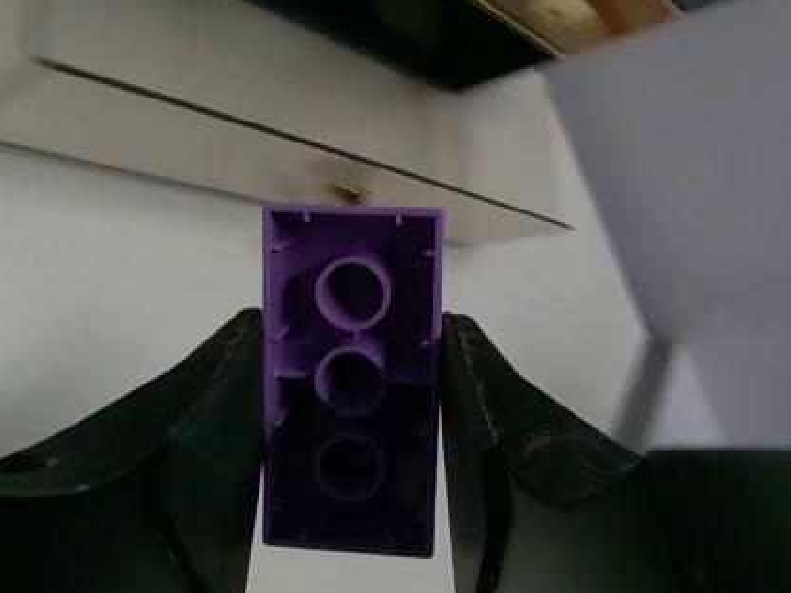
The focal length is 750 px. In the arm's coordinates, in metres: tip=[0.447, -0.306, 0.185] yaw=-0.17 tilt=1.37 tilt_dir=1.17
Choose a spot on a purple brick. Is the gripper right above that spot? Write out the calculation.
Purple brick: pixel (353, 375)
Going straight down, the gripper lands at: (5, 414)
Offset right in the image ~ -0.008 m (measured parallel to the ground, though from here the point appears right of the landing spot)
Offset up in the image ~ -0.012 m (measured parallel to the ground, though from here the point appears above the landing spot)
Image right, in the arm's axes = (cos(yaw), sin(yaw)) = (cos(-0.17), sin(-0.17)) = (0.986, -0.169)
Image up, in the arm's axes = (-sin(yaw), cos(yaw)) = (0.169, 0.986)
Move = offset right * image right + offset up * image up = -0.008 * (0.986, -0.169) + (-0.012) * (0.169, 0.986) = (-0.010, -0.010) m
New position = tip + move = (0.447, -0.306) + (-0.010, -0.010) = (0.437, -0.316) m
Distance to move = sqrt((-0.010)**2 + (-0.010)**2) = 0.014 m
Lined up (within 0.02 m)? 0.014 < 0.02, so yes
